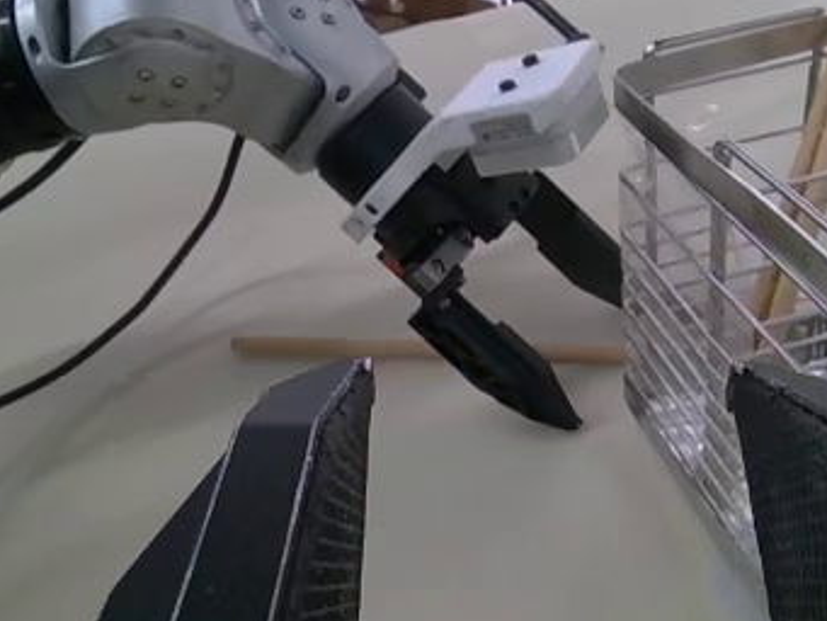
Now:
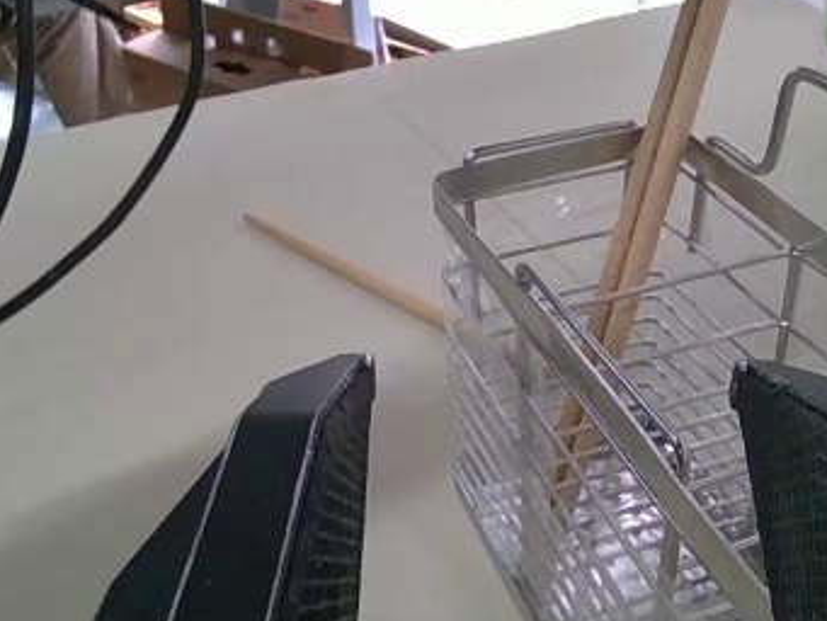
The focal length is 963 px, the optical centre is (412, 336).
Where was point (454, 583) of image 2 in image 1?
[631, 493]
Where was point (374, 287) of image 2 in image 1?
hidden
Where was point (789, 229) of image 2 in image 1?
out of view
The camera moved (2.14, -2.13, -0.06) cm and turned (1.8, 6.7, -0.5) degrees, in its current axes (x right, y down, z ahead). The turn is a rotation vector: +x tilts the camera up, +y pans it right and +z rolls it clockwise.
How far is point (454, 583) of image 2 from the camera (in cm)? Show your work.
Match in image 1: (631, 493)
Lens distortion: small
With the camera's turn undone = (631, 493) rotated by (-1.8, -6.7, 0.5) degrees = (515, 522)
Shift in x = 515 - 454 = 61 px
Pixels from centre = 515 - 412 = 103 px
Depth = (focal length * move right - pixels from centre * move ahead) / shift = (963 * 2.14 - 103 * (-0.06)) / 61 = (2060.82 - (-6.18)) / 61 = 2067 / 61 = 33.9 cm
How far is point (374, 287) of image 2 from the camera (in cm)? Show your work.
Match in image 1: hidden, so can't triangulate
Depth by eye ≈ 49.6 cm
